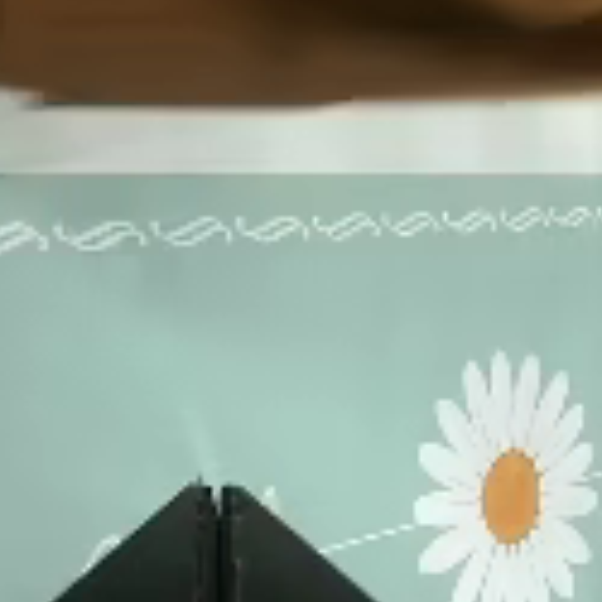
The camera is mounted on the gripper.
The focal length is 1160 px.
Guess how far the point at (65, 329) is from the lens. Give it in cm. Tell me briefly. -> About 34 centimeters from the camera.
Find the real distance, not the image one, between the point at (503, 406) and the point at (195, 108). Give it in cm. Tell me briefly. -> 18 centimeters or so.
Judging from the image, how far is the point at (16, 455) from the point at (16, 310)? Give it in cm. Tell me briefly. -> Close to 4 centimeters.
what's the real distance the point at (26, 262) to the point at (65, 329)
Give it in cm. Tell me briefly. -> Looks like 2 centimeters.
